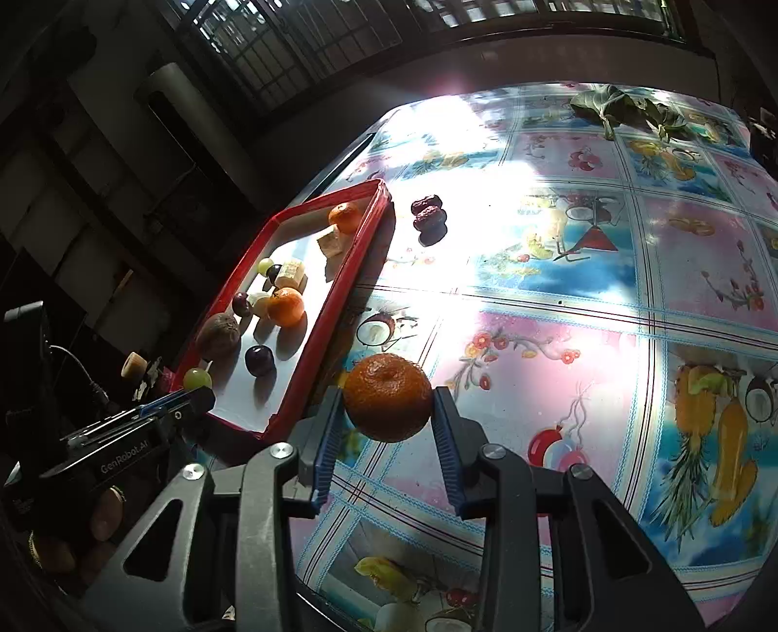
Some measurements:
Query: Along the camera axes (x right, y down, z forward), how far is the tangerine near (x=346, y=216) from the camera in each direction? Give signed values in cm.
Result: (-4.2, -11.4, 31.0)
